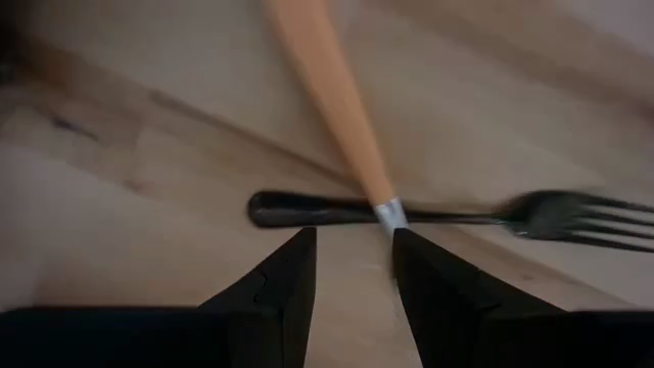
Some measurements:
the dark fork lateral offset from jaws: right by 0.088 m
TCP approach distance the dark fork: 0.038 m
